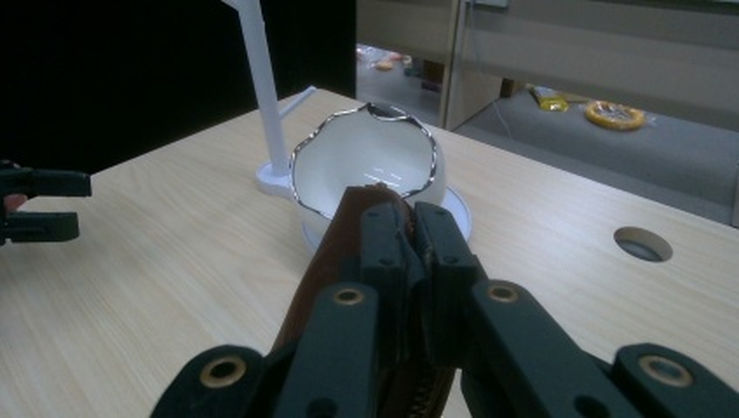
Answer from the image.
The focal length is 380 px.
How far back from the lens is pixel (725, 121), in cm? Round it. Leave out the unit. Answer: 119
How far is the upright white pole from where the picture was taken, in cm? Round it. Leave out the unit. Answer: 37
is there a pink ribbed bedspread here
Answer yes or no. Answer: no
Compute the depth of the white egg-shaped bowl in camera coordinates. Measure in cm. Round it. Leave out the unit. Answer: 34
